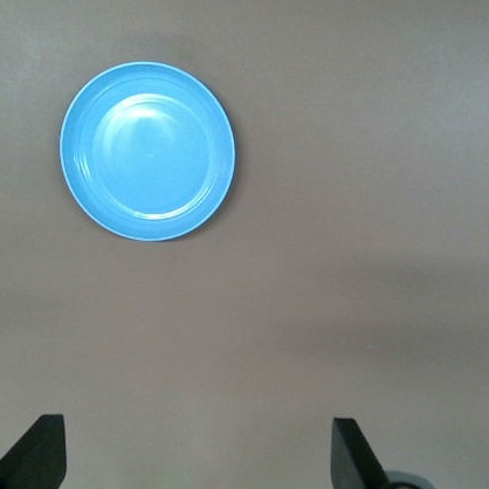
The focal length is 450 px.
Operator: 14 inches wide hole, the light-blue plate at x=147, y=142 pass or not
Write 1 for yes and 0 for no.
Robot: 1
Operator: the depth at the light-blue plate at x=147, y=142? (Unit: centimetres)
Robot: The depth is 52.5 centimetres.
